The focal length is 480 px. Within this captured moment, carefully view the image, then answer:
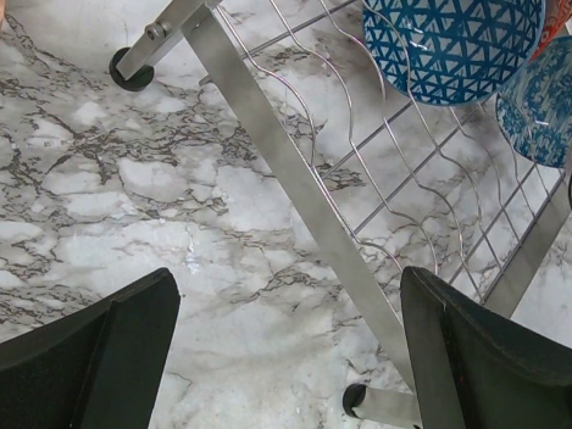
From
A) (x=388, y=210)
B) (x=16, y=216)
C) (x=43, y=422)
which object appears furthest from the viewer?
(x=388, y=210)

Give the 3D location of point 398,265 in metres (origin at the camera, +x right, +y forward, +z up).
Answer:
(0.090, 0.377, -0.040)

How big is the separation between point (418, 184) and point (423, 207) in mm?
21

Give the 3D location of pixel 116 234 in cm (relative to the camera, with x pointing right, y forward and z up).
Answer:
(-9.1, 26.1, -1.1)

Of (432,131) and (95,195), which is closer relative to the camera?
(95,195)

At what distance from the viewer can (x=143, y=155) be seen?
0.275 m

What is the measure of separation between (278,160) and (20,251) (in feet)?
0.435

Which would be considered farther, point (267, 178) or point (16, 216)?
point (267, 178)

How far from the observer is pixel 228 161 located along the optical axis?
0.305 meters

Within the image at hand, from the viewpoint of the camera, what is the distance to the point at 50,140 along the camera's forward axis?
0.818 ft

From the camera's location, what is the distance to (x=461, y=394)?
92 millimetres

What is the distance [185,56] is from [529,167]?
1.323 ft

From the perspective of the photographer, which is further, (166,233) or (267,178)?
(267,178)

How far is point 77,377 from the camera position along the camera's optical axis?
0.283ft

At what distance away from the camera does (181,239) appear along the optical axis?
0.923 feet

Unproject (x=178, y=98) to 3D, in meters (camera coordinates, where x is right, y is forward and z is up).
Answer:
(-0.064, 0.292, 0.070)

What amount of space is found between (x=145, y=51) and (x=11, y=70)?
0.069 meters

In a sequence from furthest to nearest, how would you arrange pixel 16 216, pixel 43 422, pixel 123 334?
pixel 16 216 → pixel 123 334 → pixel 43 422

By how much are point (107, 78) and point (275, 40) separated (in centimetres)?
9.9

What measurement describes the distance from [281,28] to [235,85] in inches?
5.16

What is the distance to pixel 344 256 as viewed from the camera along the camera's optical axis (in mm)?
262

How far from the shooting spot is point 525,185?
510 millimetres

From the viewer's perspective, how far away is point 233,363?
28.9 centimetres
